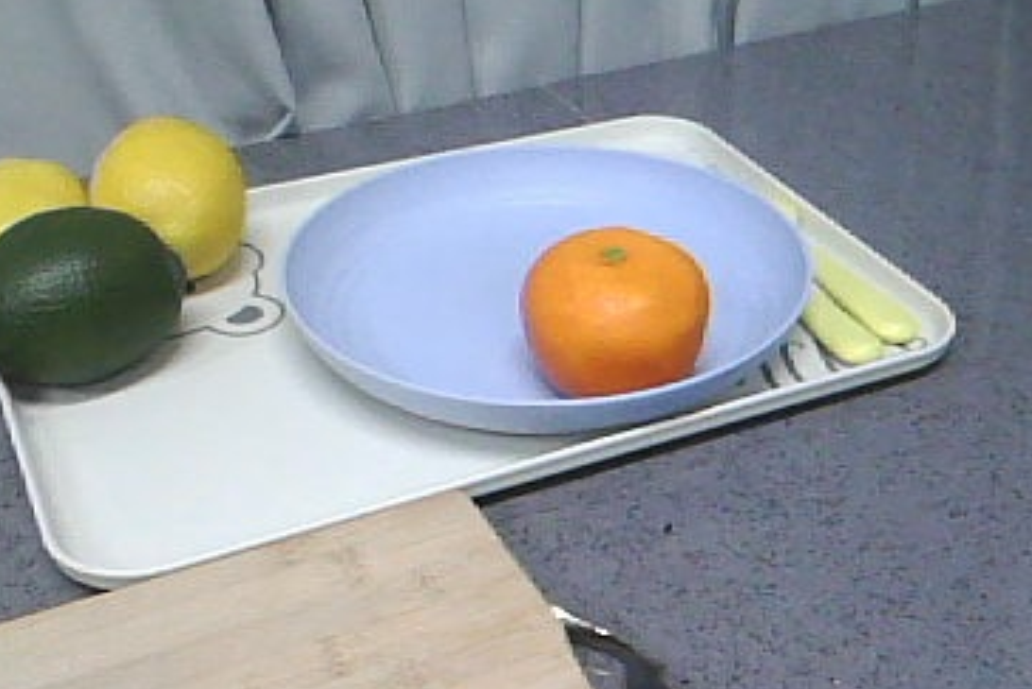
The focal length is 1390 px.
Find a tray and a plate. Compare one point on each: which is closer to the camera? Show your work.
Tray: pixel (228, 446), depth ≈ 54.0 cm
Plate: pixel (412, 267), depth ≈ 65.0 cm
Comparison: 54.0 < 65.0
Answer: tray
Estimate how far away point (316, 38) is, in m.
0.74
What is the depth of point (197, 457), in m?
0.54
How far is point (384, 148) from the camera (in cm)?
76.3
